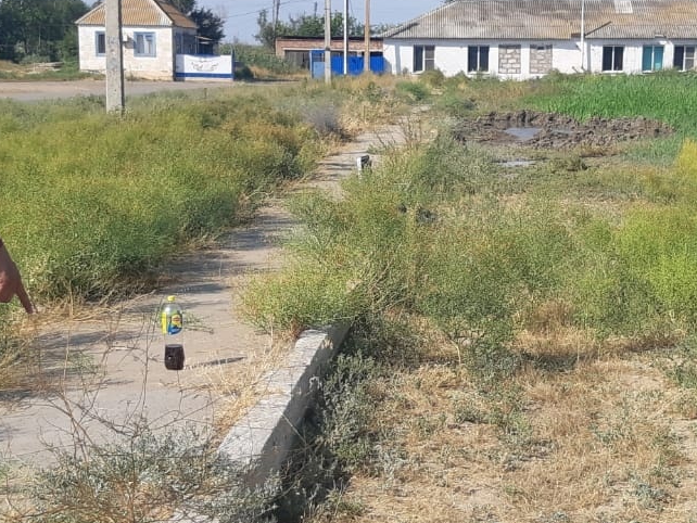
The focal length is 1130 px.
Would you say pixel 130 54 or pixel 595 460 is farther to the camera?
pixel 130 54

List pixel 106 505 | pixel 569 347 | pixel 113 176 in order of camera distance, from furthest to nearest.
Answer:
pixel 113 176 → pixel 569 347 → pixel 106 505

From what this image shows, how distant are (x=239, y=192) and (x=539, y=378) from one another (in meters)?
6.11

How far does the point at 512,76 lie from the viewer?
61.1 meters

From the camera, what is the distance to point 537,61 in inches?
2450

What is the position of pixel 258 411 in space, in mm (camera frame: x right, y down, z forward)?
(-382, 648, 4888)

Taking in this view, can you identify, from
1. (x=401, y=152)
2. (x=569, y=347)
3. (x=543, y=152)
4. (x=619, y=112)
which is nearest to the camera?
(x=569, y=347)

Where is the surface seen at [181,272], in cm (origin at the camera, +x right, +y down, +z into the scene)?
(-126, 9, 868)

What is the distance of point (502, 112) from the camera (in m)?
31.2

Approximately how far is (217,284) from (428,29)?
56499 mm

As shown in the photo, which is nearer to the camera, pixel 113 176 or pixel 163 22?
pixel 113 176

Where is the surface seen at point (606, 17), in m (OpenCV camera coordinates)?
(14.66, -13.83, 63.39)

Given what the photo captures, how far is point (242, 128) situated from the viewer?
1727 cm

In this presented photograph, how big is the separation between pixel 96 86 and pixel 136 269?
134 feet

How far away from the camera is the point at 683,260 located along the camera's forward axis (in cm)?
692

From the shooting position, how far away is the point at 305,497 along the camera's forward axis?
4474 millimetres

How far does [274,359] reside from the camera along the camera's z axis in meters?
5.93

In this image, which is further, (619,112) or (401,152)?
(619,112)

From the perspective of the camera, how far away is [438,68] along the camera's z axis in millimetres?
62432

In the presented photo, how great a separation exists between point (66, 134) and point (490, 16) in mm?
52206

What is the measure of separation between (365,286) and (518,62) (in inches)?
2250

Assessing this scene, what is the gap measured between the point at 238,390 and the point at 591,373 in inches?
85.3

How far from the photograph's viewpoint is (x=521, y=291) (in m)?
7.05
